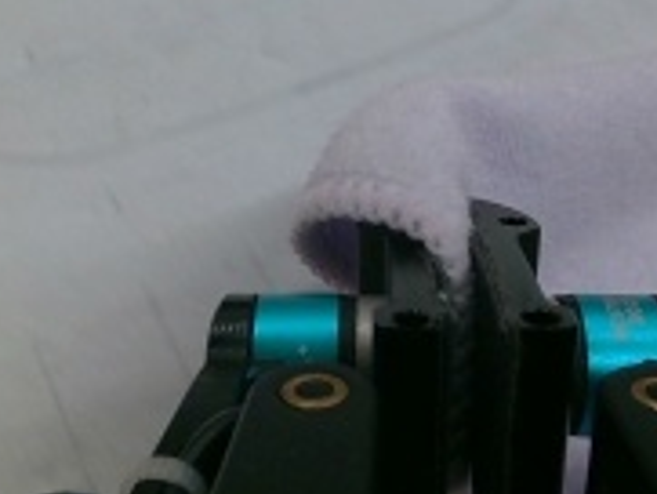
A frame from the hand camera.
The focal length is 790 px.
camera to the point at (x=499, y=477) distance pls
Somewhere near 3.3 in.
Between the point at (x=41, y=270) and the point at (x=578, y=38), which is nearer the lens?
Should be the point at (x=41, y=270).
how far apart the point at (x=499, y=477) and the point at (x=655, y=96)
About 4.5 in.
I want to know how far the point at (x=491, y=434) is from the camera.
Somewhere near 3.3 in.
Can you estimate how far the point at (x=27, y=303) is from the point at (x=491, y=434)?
I'd say 3.3 in.
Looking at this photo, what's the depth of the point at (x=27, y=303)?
Its depth is about 5.3 in.
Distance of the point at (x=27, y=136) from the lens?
Around 5.9 in.
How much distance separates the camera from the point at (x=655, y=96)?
6.6 in, roughly.
